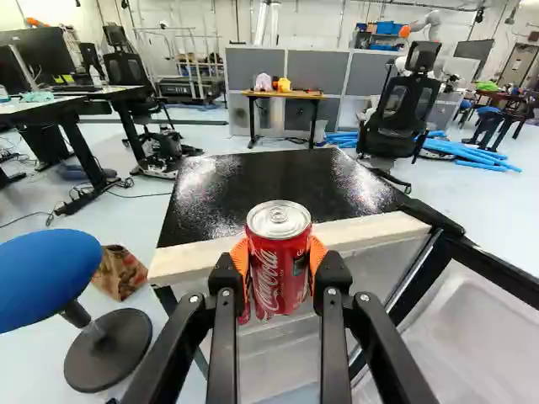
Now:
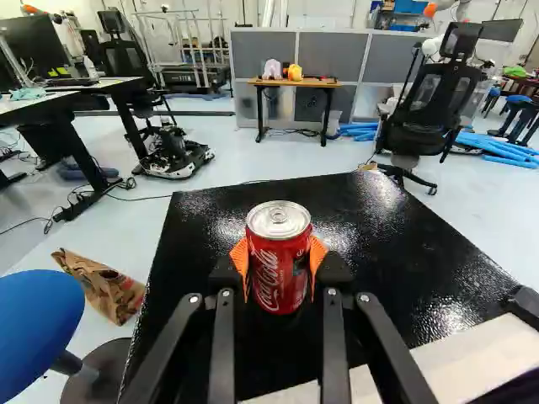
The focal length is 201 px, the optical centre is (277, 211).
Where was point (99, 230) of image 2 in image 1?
[99, 222]
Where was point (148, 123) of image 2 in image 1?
[146, 129]
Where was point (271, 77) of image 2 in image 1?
[262, 89]
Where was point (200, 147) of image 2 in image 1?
[195, 151]
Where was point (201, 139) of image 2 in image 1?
[196, 144]
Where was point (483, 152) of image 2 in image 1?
[456, 157]
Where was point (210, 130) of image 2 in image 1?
[204, 137]
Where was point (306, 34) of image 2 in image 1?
[294, 52]
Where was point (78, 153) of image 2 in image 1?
[82, 153]
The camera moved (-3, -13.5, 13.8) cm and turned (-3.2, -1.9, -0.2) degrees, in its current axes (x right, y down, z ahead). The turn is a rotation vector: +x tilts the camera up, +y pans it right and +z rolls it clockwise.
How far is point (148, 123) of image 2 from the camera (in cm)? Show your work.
Match in image 1: (146, 129)
Lens distortion: small
Without the rotation = (146, 129) rotated by (3.2, 1.9, 0.2) degrees = (153, 117)
Disparity in y = 117 − 123 = -6 px, too small to triangulate
Depth by eye ≈ 263.3 cm
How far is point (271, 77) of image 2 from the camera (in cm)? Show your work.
Match in image 1: (262, 89)
Lens distortion: small
Without the rotation = (262, 89) rotated by (3.2, 1.9, 0.2) degrees = (269, 73)
Disparity in y = 73 − 77 = -4 px, too small to triangulate
Depth by eye ≈ 237.0 cm
